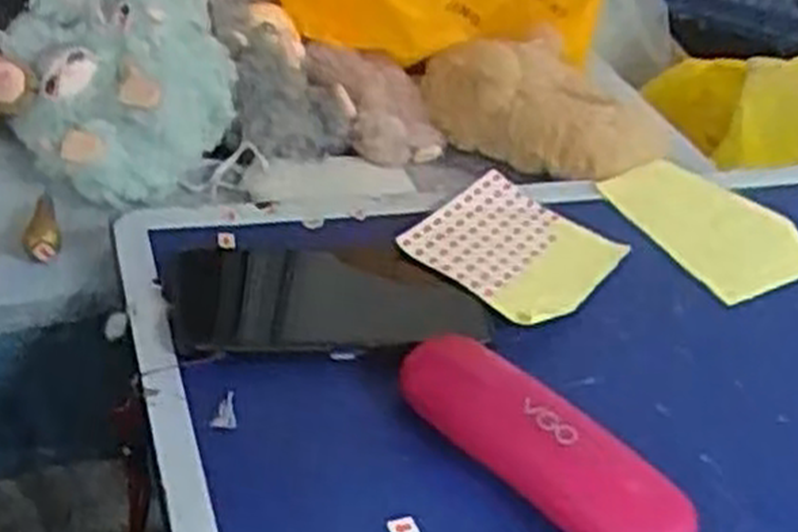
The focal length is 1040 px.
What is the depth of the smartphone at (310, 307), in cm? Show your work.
Opposite edges: (170, 313), (486, 309)
Actual size parallel to the image plane ~ 16.9 cm
Size in the image = sqrt((486 - 170)**2 + (313 - 309)**2) = 316 px
Depth = focal length * actual size / size in the image = 1040 * 16.9 / 316 = 55.6 cm
